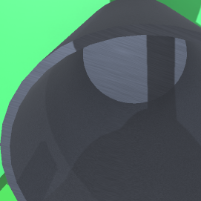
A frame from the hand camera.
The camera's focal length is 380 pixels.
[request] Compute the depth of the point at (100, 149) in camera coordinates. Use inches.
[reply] 7.2 inches
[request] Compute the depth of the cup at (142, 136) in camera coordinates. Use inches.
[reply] 7.7 inches
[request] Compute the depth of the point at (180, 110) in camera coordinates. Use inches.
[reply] 7.7 inches
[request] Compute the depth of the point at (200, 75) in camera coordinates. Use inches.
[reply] 7.3 inches
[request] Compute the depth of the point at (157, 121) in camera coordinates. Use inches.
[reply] 8.0 inches
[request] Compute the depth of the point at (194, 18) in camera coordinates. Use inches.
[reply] 7.9 inches
